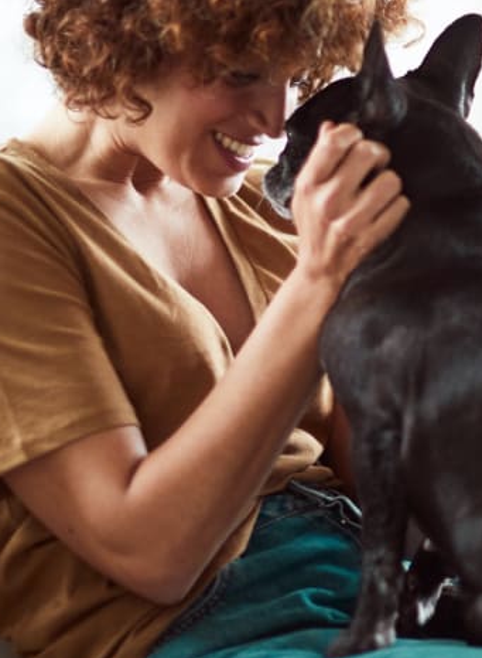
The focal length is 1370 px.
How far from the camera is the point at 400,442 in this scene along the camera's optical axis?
1072 millimetres

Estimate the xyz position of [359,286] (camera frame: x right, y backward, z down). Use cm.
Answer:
(10, -113, -3)

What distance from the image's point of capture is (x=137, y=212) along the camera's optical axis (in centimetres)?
144

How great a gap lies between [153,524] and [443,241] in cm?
34

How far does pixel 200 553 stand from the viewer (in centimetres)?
119

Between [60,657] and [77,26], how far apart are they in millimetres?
596

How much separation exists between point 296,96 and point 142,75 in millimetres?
172

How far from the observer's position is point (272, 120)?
132cm

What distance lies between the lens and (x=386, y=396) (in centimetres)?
107

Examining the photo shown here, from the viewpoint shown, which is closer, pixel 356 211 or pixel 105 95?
pixel 356 211

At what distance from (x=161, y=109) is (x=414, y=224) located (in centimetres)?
32

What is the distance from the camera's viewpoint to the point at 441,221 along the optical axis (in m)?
1.13

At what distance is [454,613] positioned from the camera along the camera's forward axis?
1.20 m

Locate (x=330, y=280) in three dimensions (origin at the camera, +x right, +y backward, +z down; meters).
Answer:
(0.07, -1.15, -0.04)

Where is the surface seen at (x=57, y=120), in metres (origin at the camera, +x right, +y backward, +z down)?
(-0.19, -1.44, -0.22)

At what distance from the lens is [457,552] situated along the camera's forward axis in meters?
1.07

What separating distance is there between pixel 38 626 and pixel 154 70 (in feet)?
1.76

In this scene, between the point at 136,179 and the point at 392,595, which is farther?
the point at 136,179

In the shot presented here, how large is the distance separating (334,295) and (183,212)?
0.40m

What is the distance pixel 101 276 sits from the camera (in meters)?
1.29
